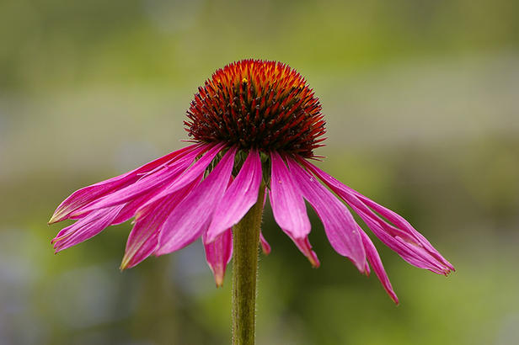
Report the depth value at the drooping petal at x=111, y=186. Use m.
approx. 0.202 m

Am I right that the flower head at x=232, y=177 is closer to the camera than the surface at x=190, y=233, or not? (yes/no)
no

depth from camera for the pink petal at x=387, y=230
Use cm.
approx. 20.1 cm

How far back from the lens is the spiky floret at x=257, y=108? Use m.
approx. 0.217 m

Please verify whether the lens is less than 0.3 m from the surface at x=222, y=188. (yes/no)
yes

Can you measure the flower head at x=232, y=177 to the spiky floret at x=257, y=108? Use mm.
approx. 25 mm

